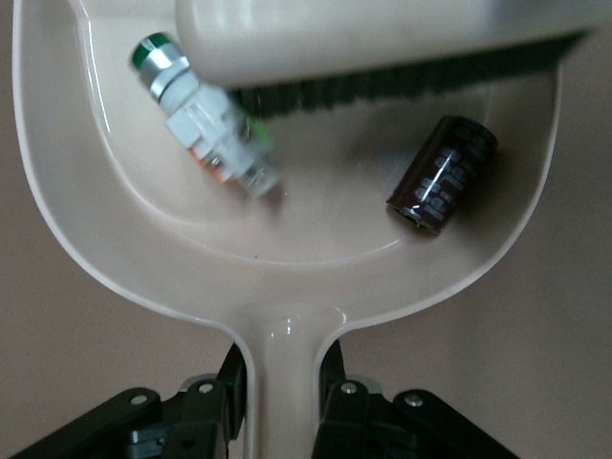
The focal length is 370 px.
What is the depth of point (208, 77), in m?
0.133
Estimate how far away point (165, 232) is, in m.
0.189
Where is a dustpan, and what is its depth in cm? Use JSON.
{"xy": [116, 240], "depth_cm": 16.3}
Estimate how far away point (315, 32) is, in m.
0.124
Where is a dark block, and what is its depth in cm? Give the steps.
Position in the image: (442, 174)
Endpoints: (410, 220), (477, 122)
Span in the image = √((477 − 410)² + (220 − 122)²) = 119 px
Actual span ≈ 5.5 cm
Depth = focal length × actual span / span in the image = 370 × 5.5 / 119 = 17.1 cm
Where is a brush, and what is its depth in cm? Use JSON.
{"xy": [382, 39], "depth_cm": 12.8}
